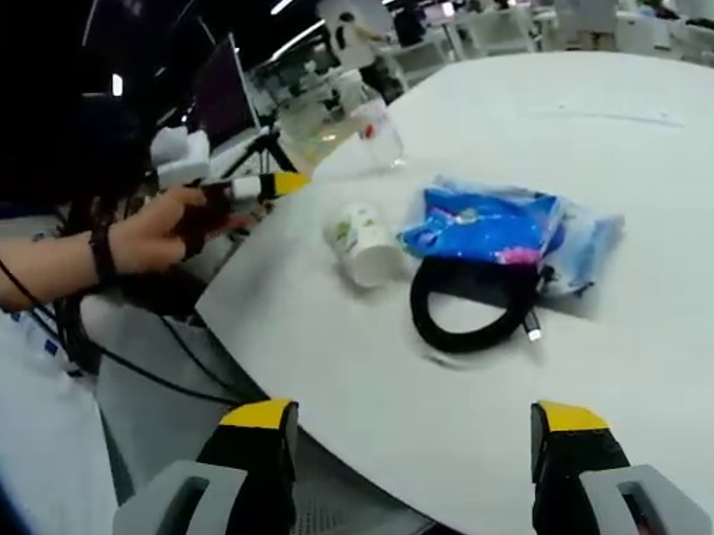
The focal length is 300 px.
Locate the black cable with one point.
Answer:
[476, 307]

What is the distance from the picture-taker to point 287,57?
4.193m

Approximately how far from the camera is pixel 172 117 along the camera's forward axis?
3.935 m

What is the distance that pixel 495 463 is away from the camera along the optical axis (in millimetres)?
151

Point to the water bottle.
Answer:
(376, 134)

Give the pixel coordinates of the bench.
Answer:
(676,293)

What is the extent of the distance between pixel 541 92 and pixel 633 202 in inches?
16.14

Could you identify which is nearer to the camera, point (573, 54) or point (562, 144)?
point (562, 144)

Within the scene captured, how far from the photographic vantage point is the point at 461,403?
7.61 inches

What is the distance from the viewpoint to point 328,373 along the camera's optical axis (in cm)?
27.3

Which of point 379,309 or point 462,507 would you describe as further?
point 379,309

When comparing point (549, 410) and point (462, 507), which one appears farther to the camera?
point (462, 507)

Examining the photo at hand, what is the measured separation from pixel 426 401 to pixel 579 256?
17.2cm

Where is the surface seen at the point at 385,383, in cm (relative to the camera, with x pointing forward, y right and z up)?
(23.7, 2.1, -9.8)

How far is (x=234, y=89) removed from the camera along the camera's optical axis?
52.6 centimetres

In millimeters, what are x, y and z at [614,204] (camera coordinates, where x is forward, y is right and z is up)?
(219, 263, 66)

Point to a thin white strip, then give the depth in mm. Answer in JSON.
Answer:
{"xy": [603, 117], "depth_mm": 314}

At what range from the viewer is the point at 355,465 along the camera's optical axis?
199 millimetres

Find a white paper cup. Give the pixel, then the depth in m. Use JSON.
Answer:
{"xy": [362, 245], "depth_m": 0.282}

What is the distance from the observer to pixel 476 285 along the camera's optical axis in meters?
0.250

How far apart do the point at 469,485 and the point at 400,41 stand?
267.7 cm

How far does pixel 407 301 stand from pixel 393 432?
0.413 feet

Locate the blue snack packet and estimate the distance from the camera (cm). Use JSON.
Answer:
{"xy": [493, 225], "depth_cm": 23.5}
